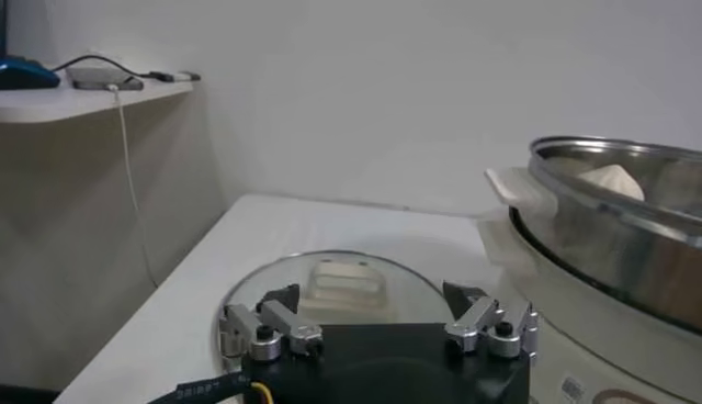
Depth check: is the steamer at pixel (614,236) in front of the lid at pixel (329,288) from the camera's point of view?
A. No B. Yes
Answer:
B. Yes
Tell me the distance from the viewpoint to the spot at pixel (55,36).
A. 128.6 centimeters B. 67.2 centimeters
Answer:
B. 67.2 centimeters
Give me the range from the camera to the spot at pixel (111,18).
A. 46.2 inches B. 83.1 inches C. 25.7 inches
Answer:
C. 25.7 inches
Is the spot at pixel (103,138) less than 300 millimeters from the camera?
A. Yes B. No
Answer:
B. No
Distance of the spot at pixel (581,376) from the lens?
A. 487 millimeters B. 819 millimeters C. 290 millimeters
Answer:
C. 290 millimeters
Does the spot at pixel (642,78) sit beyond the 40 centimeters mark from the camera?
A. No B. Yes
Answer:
B. Yes
